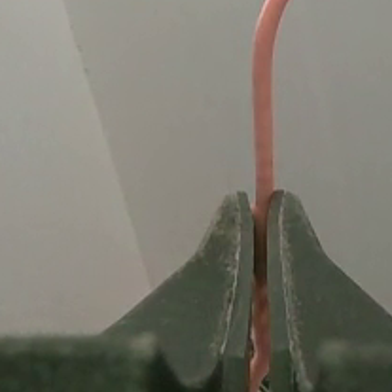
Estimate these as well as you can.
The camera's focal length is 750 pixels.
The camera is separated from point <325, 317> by 3.4 inches.
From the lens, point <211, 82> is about 36.0 inches away.
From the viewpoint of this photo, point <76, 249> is 42.3 inches away.
